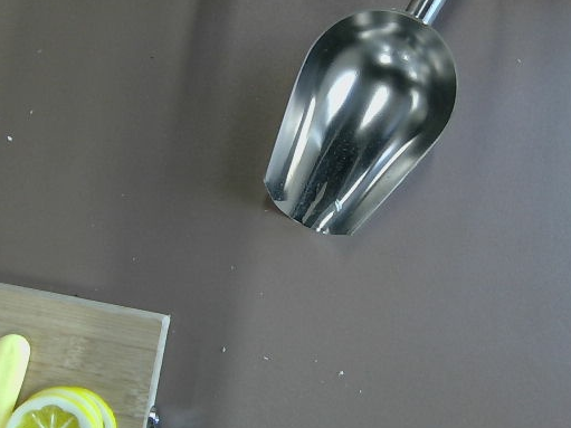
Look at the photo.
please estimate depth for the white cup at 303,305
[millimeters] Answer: I can't tell, because I don't see any white cup.
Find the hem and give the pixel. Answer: I can't see the hem here.
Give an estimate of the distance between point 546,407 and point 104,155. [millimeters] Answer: 346 mm.
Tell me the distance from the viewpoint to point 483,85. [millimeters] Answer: 349 mm.
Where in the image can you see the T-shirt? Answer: I'd need a view that shows the T-shirt, and this one doesn't.
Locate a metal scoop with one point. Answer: 363,136
